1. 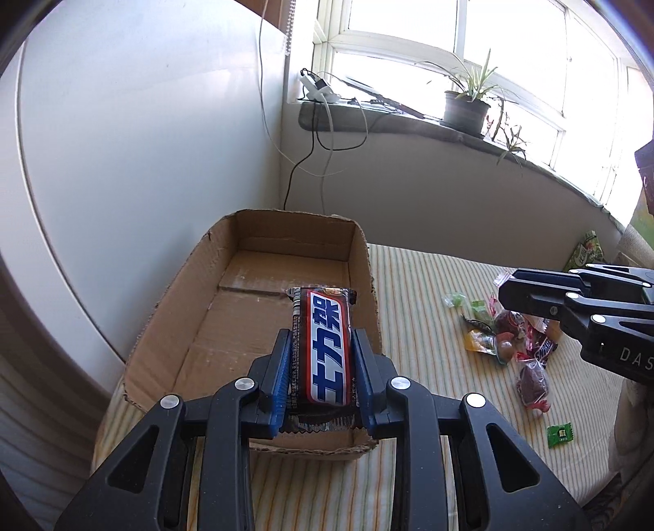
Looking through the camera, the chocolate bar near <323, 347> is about 106 mm away.
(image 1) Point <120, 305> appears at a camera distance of 181 mm.
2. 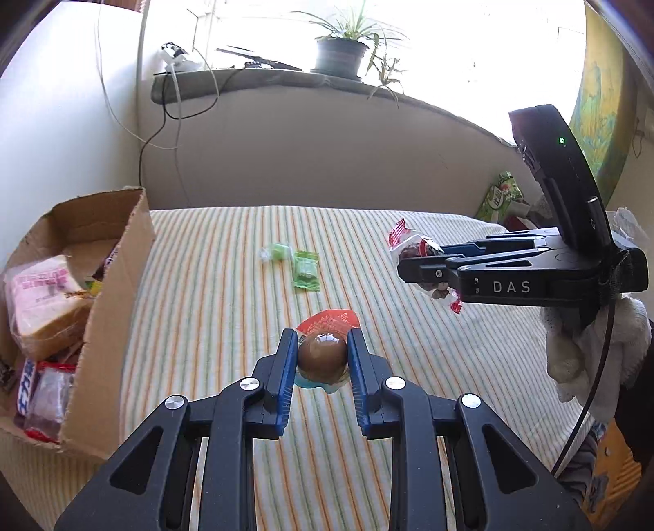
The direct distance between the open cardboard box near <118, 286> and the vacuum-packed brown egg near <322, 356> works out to 163 mm.
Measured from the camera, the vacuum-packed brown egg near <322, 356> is 105 mm away.
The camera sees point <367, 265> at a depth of 275 mm.
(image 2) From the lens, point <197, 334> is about 179 mm away.
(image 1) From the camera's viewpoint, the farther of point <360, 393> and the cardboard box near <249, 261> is the cardboard box near <249, 261>.
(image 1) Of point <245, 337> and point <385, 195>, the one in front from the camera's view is point <245, 337>.
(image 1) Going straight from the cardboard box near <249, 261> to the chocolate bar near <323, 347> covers 234 mm.
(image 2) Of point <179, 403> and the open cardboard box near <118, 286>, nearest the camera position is point <179, 403>.
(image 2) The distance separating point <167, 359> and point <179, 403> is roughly 122 mm.
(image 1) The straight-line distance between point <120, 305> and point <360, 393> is 226 mm.
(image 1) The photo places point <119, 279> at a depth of 178 mm.
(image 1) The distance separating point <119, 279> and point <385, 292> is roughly 294 mm.
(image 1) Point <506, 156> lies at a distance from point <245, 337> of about 788 mm.
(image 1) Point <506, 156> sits 528 mm from the camera.
